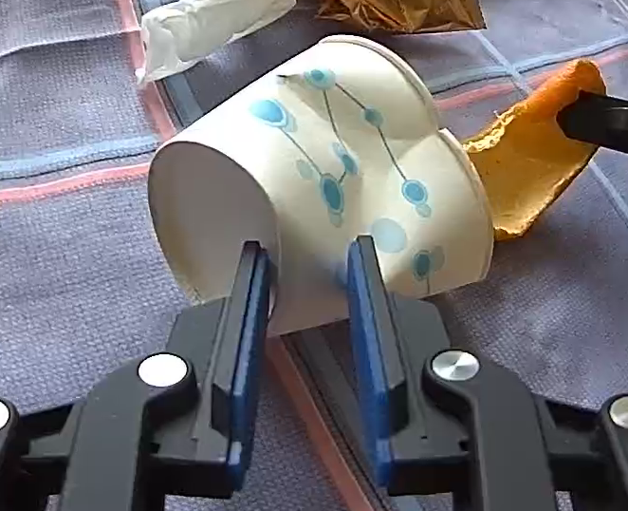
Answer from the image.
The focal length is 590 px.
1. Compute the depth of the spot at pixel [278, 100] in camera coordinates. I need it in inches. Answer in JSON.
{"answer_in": 5.3}
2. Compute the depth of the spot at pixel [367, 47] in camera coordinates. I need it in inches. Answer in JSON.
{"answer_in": 5.8}
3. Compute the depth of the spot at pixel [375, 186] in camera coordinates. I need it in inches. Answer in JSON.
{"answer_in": 5.4}
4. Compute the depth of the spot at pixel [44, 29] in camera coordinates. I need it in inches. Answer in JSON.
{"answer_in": 7.4}
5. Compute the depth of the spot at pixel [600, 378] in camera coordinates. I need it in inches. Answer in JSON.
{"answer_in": 7.4}
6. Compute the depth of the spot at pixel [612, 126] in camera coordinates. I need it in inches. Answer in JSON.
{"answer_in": 7.3}
